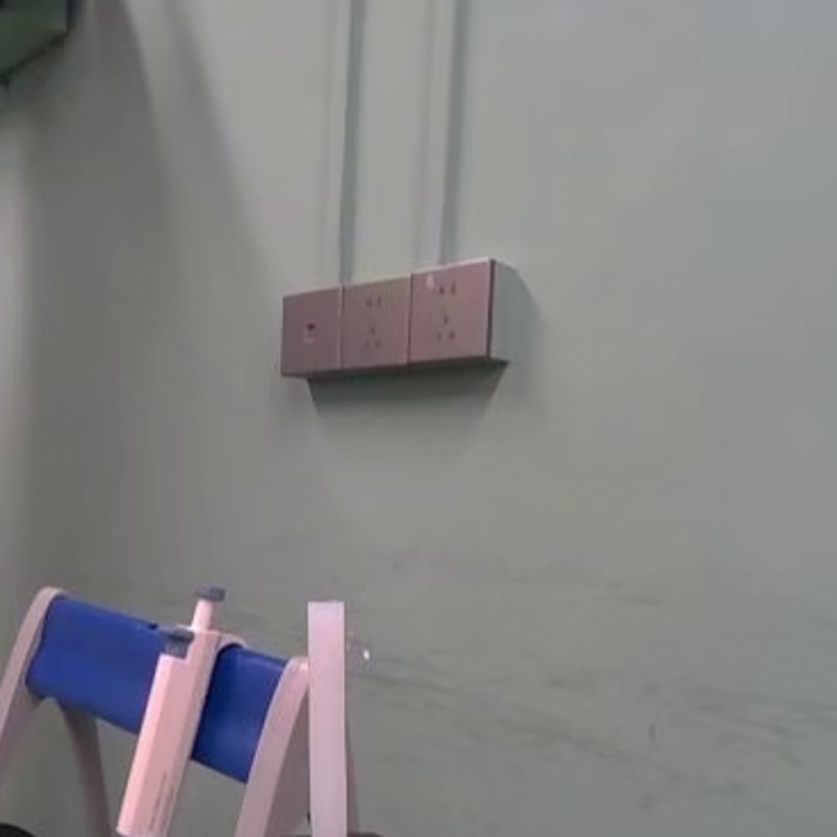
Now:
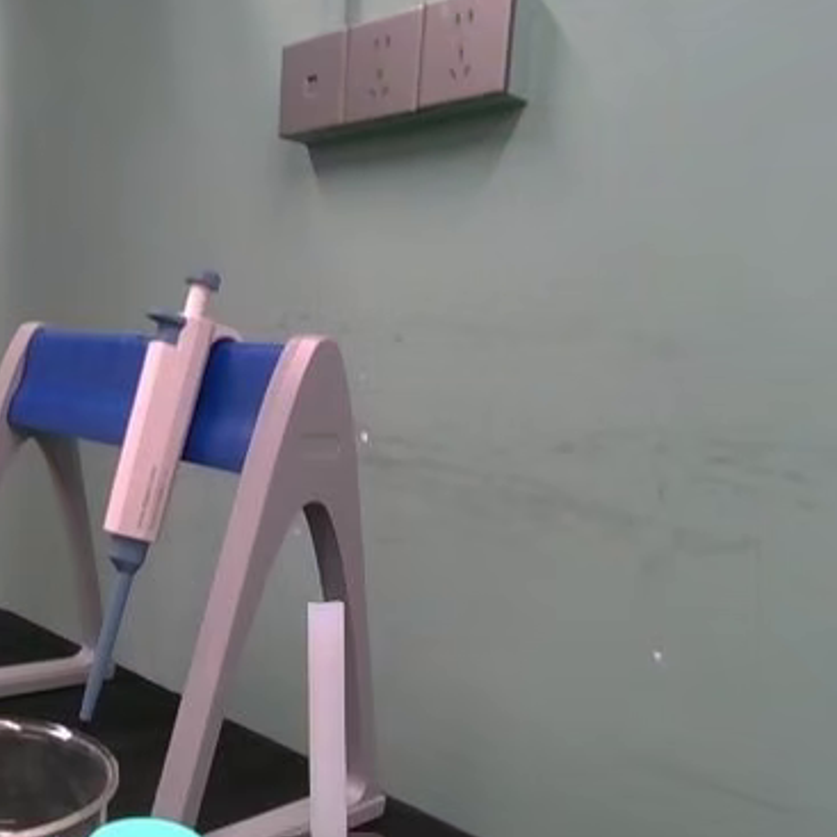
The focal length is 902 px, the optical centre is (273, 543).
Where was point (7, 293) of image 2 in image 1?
[23, 494]
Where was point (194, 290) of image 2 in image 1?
[202, 604]
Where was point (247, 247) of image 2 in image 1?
[252, 468]
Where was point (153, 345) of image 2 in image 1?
[164, 659]
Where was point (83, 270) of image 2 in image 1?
[98, 473]
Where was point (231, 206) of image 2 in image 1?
[237, 429]
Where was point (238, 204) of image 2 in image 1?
[244, 427]
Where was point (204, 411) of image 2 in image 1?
[210, 715]
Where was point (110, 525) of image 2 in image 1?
[123, 828]
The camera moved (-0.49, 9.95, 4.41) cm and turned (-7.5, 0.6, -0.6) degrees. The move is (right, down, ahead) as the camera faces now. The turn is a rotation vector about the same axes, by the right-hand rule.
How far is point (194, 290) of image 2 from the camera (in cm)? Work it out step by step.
In image 1: (202, 604)
Lens distortion: small
With the camera's turn undone = (202, 604) rotated by (7.5, -0.6, 0.6) degrees = (192, 485)
Parallax in y = 485 - 290 = 195 px
Pixels from centre = 485 - 543 = -58 px
Depth = (focal length * move down - pixels from centre * move ahead) / parallax = (902 * 9.95 - (-58) * 4.41) / 195 = (8974.9 - (-255.78)) / 195 = 9230.68 / 195 = 47.3 cm
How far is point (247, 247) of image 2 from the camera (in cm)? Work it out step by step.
In image 1: (252, 468)
Lens distortion: small
With the camera's turn undone = (252, 468) rotated by (7.5, -0.6, 0.6) degrees = (243, 347)
Parallax in y = 347 - 247 = 100 px
Pixels from centre = 347 - 543 = -196 px
Depth = (focal length * move down - pixels from centre * move ahead) / parallax = (902 * 9.95 - (-196) * 4.41) / 100 = (8974.9 - (-864.36)) / 100 = 9839.26 / 100 = 98.4 cm
